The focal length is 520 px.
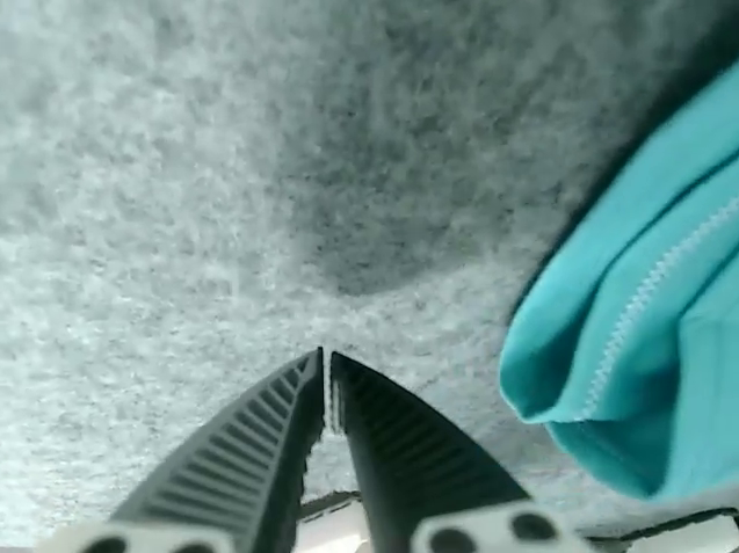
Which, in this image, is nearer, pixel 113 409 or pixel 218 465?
pixel 218 465

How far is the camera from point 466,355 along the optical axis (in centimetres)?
15.6

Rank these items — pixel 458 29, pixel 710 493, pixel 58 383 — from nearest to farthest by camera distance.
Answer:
pixel 458 29 → pixel 58 383 → pixel 710 493

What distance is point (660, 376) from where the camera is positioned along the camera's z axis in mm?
159

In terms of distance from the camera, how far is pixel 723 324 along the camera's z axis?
14.4cm

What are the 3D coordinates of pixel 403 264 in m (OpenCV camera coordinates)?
(0.008, -0.003, 0.124)

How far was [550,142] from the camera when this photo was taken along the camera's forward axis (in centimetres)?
10.4

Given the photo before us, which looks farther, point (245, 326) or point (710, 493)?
point (710, 493)

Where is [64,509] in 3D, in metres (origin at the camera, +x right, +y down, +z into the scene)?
(-0.120, 0.091, 0.205)

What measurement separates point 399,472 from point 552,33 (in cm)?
7.8

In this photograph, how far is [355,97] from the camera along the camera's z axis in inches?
3.64

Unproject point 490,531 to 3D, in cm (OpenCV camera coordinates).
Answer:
(1.6, 3.5, 7.2)

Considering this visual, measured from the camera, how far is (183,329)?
0.133m

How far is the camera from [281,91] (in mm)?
90

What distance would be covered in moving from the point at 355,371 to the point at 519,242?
4.9cm

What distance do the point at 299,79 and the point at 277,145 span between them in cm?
1.4

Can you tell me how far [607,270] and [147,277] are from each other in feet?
0.356

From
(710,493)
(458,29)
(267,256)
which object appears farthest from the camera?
(710,493)

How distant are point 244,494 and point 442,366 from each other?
0.087 m

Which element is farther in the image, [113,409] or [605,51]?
[113,409]

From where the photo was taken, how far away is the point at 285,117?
3.70 inches

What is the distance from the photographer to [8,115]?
8.8cm
